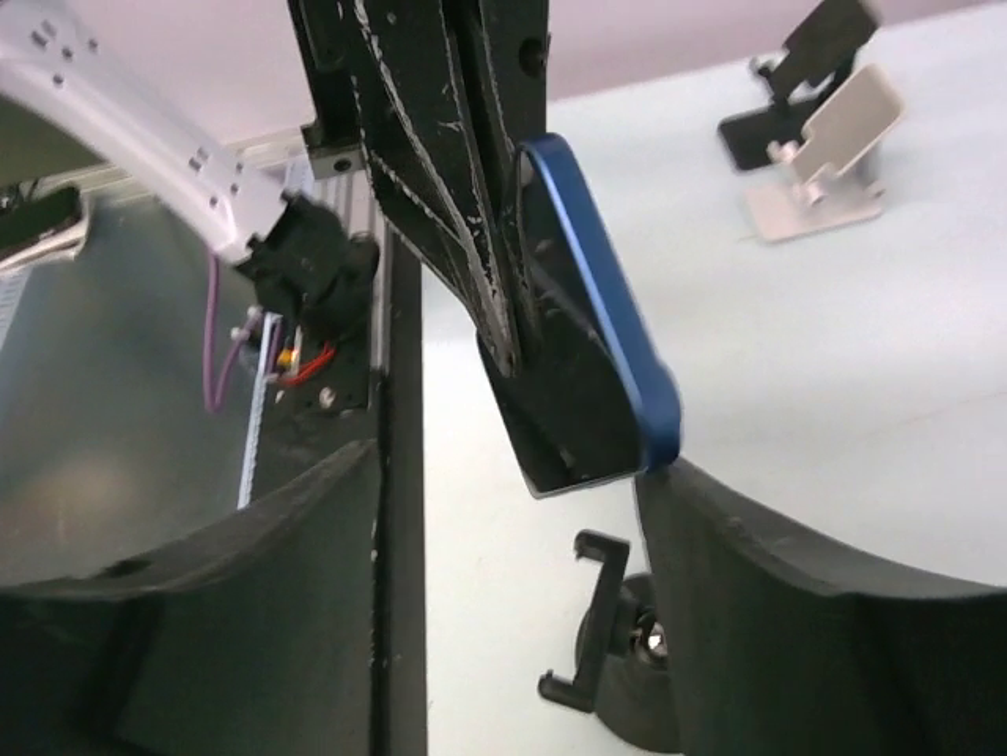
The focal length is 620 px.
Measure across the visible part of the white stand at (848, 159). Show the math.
True size: about 14.4 cm
Edges: (760, 235), (902, 113)
Size in the image = sqrt((902 - 760)^2 + (235 - 113)^2) = 187 px
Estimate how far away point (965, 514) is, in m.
0.420
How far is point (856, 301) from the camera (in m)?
0.512
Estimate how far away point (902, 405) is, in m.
0.463
